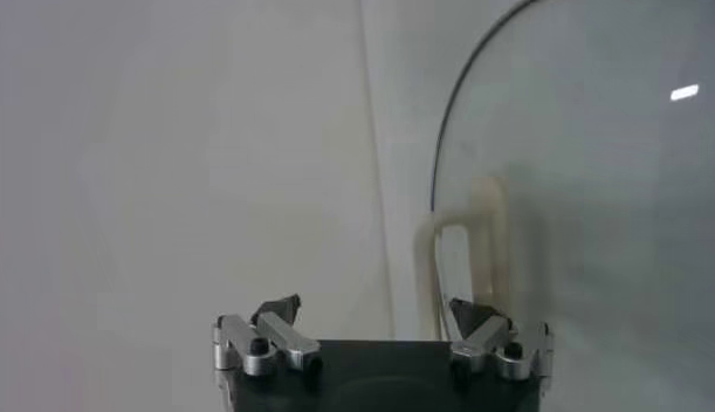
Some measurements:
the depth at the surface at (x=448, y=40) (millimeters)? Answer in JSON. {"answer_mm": 292}
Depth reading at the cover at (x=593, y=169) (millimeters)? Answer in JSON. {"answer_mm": 176}
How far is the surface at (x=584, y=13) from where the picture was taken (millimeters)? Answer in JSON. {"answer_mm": 171}
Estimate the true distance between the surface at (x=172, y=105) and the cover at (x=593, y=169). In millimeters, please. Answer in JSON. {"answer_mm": 487}
